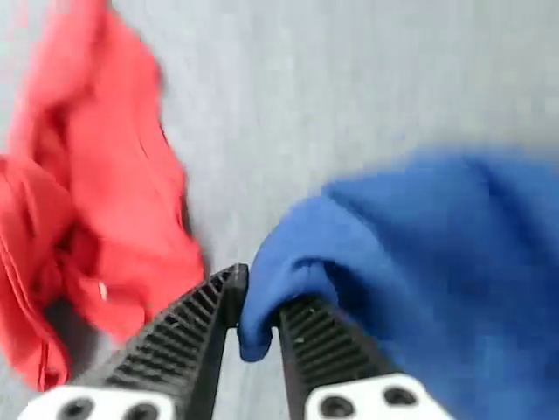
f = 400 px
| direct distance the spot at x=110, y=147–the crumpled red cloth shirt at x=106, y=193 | 4.4 cm |
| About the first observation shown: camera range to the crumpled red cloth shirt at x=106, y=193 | 34.2 cm |
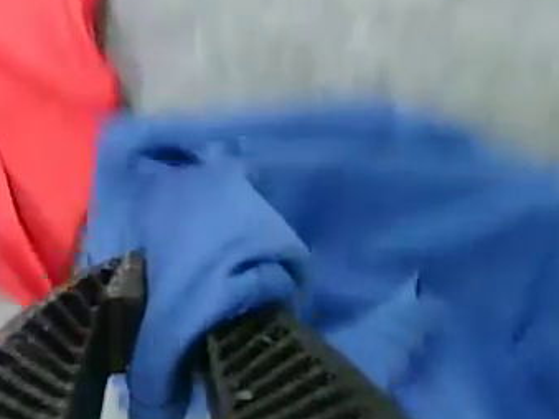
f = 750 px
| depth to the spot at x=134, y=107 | 25.4 cm |
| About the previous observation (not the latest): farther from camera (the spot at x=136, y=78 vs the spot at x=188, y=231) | the spot at x=136, y=78 |
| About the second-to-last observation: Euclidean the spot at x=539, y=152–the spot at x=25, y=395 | 42.9 cm |
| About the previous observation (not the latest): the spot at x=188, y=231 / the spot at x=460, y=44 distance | 27.0 cm |
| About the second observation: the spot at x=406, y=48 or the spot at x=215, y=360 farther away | the spot at x=406, y=48 |
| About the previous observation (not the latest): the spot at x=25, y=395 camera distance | 30.1 cm |
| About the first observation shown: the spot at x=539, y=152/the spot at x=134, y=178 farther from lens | the spot at x=134, y=178 |
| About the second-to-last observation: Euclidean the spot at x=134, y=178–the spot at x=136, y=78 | 9.9 cm |
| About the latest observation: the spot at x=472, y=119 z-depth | 25.8 cm |
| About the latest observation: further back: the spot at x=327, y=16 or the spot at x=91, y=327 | the spot at x=327, y=16 |
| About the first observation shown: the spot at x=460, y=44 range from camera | 32.8 cm |
